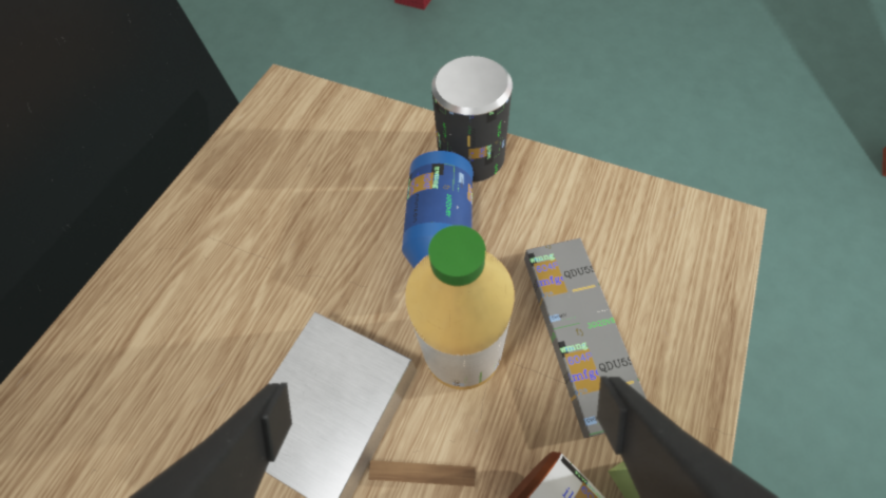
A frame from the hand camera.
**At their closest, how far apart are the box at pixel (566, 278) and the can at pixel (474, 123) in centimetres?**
10.0 cm.

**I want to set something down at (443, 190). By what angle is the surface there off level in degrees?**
11°.

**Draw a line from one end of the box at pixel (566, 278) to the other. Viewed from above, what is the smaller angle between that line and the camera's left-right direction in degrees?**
78°.

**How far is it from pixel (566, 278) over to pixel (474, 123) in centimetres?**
16.3 cm.

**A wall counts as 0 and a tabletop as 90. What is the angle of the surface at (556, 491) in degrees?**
71°.

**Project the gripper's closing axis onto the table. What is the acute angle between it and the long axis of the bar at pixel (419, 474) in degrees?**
4°.

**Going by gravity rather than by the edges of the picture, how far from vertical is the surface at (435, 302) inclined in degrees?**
29°.

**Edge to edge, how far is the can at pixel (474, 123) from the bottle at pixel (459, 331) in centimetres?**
14.7 cm.

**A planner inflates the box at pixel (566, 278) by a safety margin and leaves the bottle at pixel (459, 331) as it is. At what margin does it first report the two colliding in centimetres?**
4.5 cm.

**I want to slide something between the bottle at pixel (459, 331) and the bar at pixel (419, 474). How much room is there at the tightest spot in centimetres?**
6.0 cm.

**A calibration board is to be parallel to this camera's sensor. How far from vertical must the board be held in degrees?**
62°.

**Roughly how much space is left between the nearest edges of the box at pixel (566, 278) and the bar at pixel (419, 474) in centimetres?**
9.2 cm.

